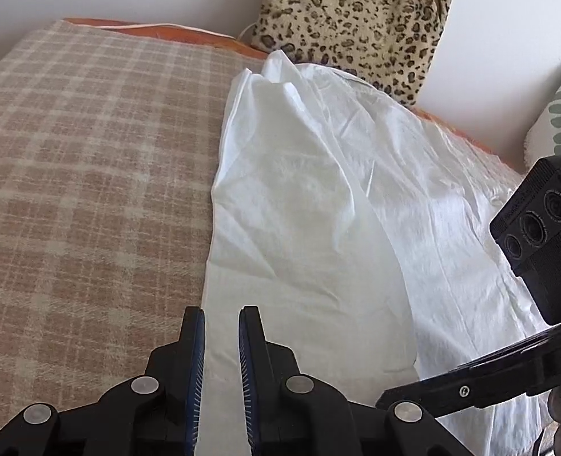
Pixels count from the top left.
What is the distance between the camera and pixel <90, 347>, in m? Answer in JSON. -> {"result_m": 0.150}
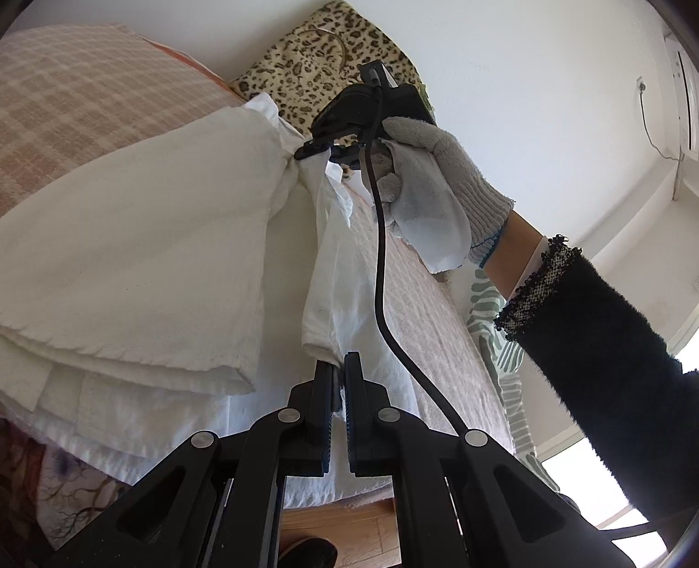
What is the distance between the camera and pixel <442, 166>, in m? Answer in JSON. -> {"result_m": 0.198}
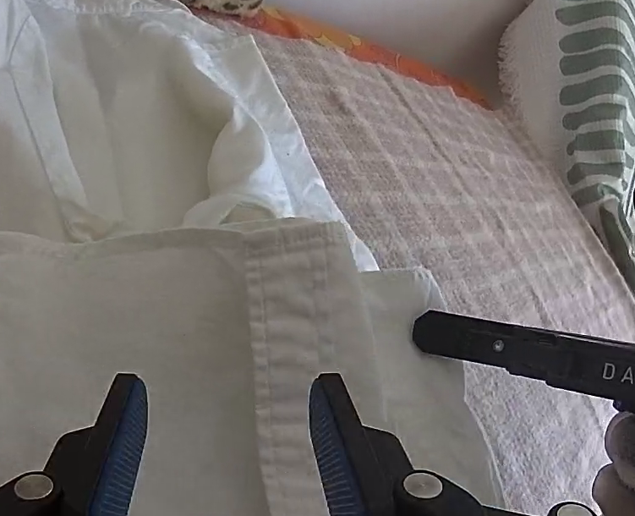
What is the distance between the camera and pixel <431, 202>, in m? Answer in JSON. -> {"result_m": 0.398}
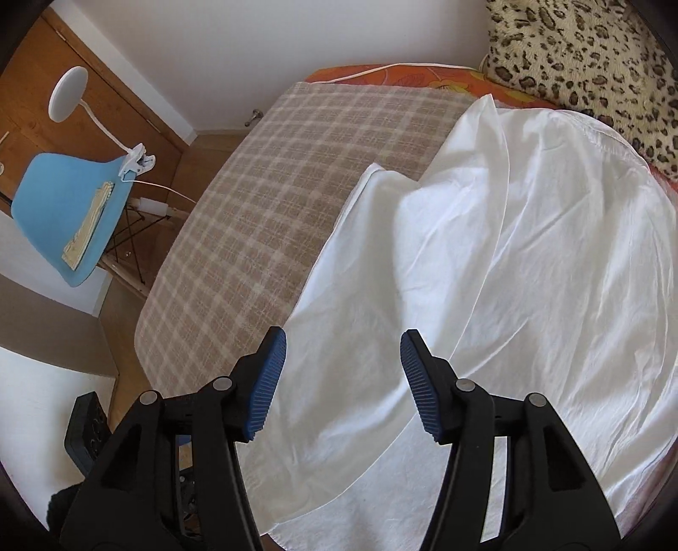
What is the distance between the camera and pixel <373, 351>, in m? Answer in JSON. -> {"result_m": 0.182}
